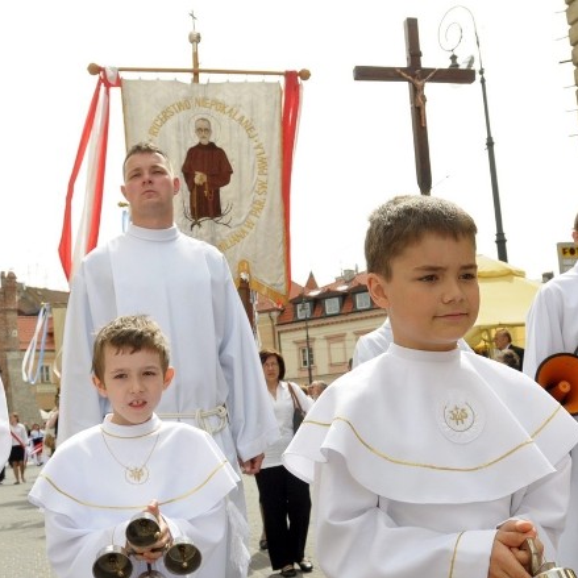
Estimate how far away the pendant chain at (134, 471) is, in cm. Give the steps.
Edge pixels: (102, 439), (159, 439)
Real span ≈ 21.7 cm
Span in pixels = 159 − 102 = 57 px
Focal length ≈ 870 px
Depth = focal length × real span / span in pixels = 870 × 21.7 / 57 = 331.2 cm
